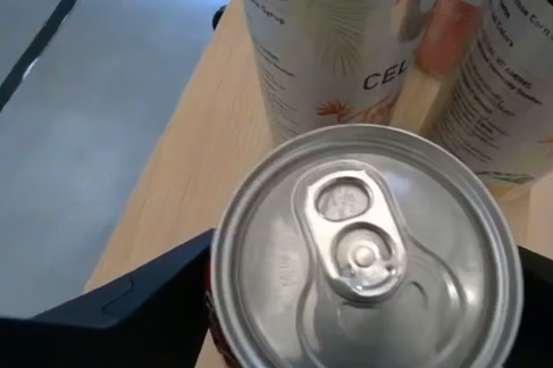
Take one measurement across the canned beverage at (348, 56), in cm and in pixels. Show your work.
Actual size ≈ 4.7 cm
Edge pixels: (256, 56), (412, 56)
Size in the image = 412 - 256 = 156 px
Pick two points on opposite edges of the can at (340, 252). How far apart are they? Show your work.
Actual size ≈ 5.9 cm
Edge pixels: (211, 252), (517, 252)
Size in the image = 517 - 211 = 306 px
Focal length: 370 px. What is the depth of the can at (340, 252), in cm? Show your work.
Distance from the camera = focal length · actual size / size in the image = 370 · 5.9 / 306 = 7.1 cm
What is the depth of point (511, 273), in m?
0.07
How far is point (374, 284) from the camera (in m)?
0.06
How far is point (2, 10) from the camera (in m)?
1.61
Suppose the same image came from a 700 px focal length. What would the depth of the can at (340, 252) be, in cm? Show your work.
Distance from the camera = focal length · actual size / size in the image = 700 · 5.9 / 306 = 13.5 cm
